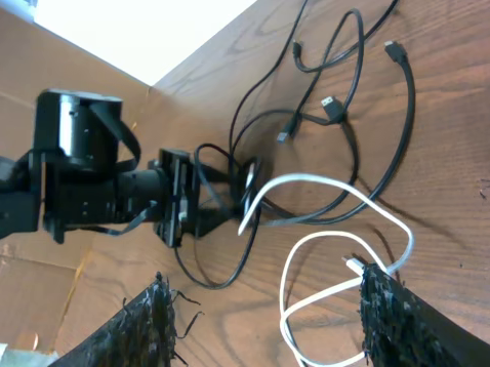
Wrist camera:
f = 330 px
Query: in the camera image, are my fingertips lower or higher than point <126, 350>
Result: The fingertips are higher in the camera image.
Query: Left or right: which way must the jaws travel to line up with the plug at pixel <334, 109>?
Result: The answer is right.
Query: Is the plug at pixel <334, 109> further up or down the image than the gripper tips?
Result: In the image, the plug at pixel <334, 109> appears further up.
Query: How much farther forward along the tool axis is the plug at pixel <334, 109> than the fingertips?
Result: About 0.276 meters.
